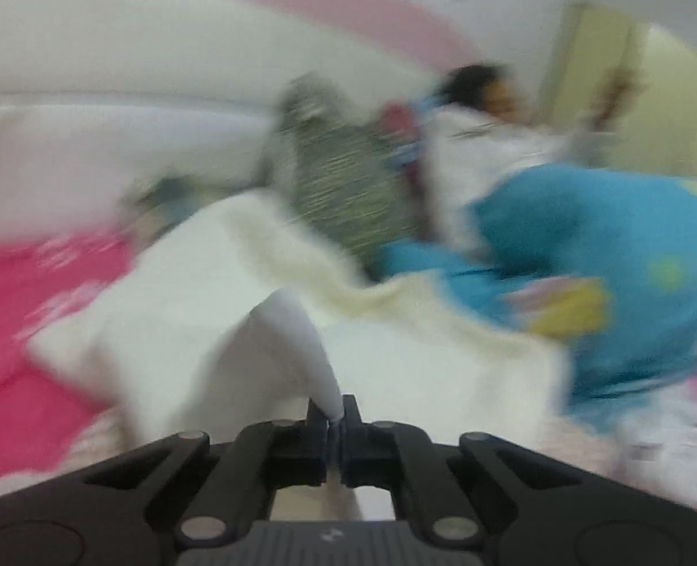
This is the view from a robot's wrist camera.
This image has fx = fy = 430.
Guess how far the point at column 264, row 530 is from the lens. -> 2.3 in.
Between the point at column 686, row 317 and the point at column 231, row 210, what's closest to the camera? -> The point at column 686, row 317.
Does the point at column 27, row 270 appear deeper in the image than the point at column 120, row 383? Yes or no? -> Yes.
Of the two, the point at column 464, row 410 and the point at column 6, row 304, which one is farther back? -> The point at column 6, row 304.
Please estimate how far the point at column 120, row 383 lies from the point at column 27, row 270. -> 11.2 in.
